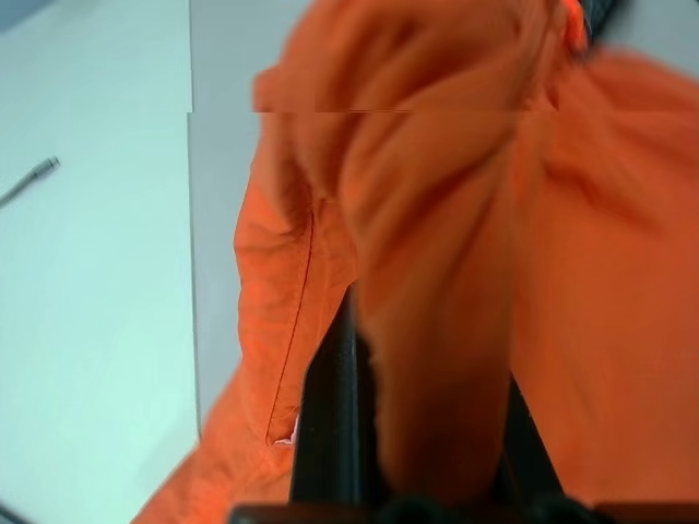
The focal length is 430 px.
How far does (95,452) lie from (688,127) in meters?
0.416

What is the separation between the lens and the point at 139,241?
375mm

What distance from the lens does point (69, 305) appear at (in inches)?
15.10

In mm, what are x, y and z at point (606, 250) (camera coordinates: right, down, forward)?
(112, -6, 184)

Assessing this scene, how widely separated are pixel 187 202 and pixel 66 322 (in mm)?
154

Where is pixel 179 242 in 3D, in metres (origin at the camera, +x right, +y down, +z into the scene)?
(-0.138, -0.017, 0.355)

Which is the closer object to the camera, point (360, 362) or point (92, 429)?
point (360, 362)

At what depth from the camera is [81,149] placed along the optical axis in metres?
0.452

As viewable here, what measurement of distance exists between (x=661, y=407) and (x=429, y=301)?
14.4 centimetres

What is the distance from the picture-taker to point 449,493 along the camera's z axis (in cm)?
6.6

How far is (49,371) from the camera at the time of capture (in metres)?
0.368

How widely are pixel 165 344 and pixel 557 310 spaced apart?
273mm

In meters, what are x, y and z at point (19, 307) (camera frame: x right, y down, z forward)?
(-0.314, 0.042, 0.410)

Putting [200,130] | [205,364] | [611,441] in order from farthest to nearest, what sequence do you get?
1. [200,130]
2. [205,364]
3. [611,441]

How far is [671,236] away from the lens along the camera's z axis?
6.93 inches

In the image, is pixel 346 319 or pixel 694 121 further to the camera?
pixel 694 121

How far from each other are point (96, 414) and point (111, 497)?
64 millimetres

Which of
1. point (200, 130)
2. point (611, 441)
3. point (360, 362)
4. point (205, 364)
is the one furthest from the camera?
point (200, 130)

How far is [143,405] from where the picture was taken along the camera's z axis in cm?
31.9

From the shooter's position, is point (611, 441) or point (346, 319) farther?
point (611, 441)

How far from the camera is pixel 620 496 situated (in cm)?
16.3

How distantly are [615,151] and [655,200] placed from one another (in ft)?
0.088

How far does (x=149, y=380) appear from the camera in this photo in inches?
12.73
